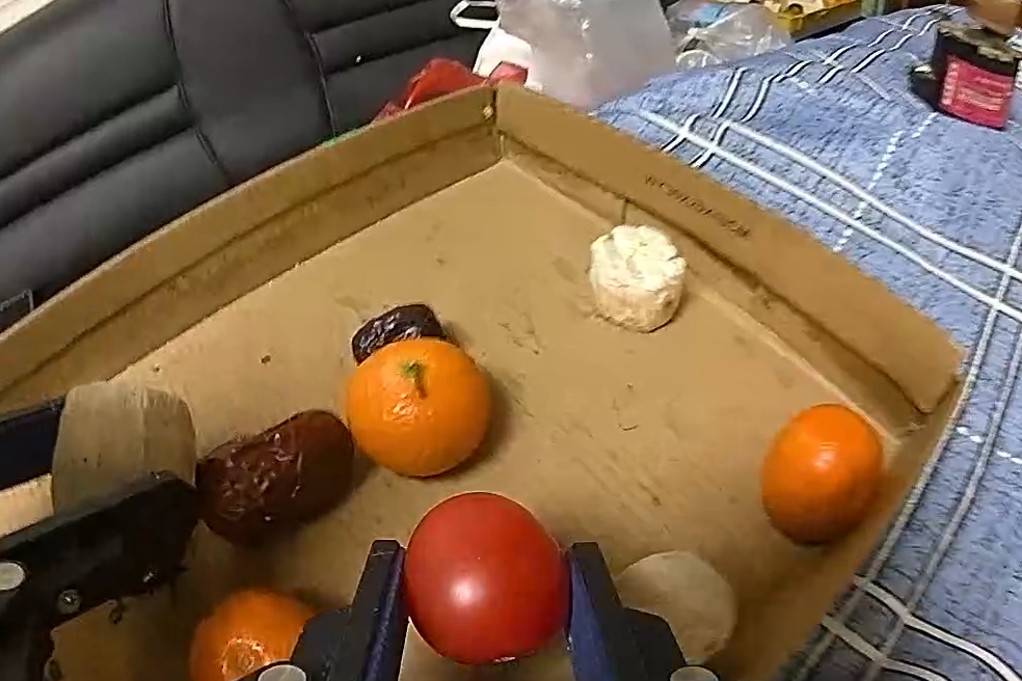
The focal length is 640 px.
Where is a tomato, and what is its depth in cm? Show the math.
Pixel: (486, 576)
Endpoints: (406, 579), (569, 579)
Span in pixels = 569 - 406 = 163 px
Actual span: about 2.9 cm
Depth = focal length * actual span / span in pixels = 640 * 2.9 / 163 = 11.4 cm
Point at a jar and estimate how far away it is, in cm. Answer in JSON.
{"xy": [974, 78], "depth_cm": 24.6}
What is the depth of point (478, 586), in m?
0.104
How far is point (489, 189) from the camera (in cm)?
25.0
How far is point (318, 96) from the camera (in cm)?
84.5
